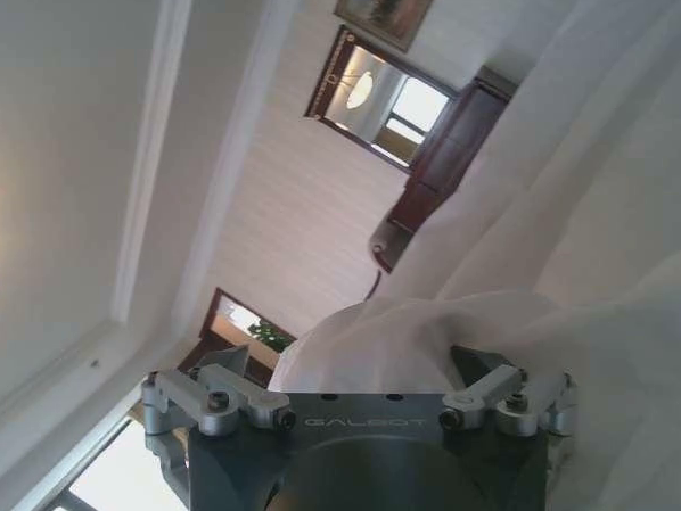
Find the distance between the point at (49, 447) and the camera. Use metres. I'd estimate 3.940 m.
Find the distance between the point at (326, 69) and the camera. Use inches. I'd estimate 129.7 in.
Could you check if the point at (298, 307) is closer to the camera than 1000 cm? yep
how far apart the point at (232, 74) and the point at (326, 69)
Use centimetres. It's about 72.2 cm.
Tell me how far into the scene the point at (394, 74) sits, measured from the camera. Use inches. I'd estimate 125.7 in.
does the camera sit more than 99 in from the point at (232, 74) yep
